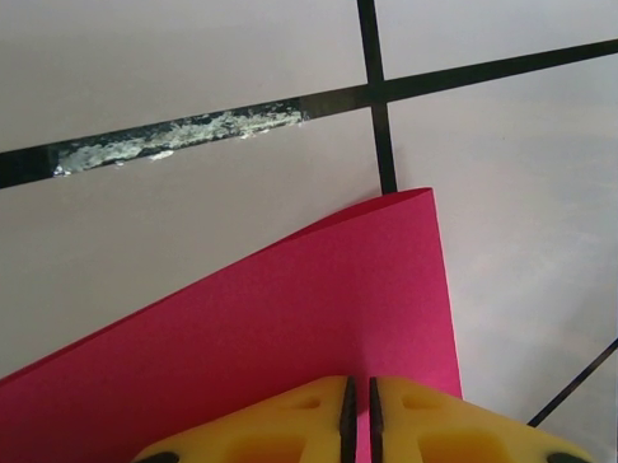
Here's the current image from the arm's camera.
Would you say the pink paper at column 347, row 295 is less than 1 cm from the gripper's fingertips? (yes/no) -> no
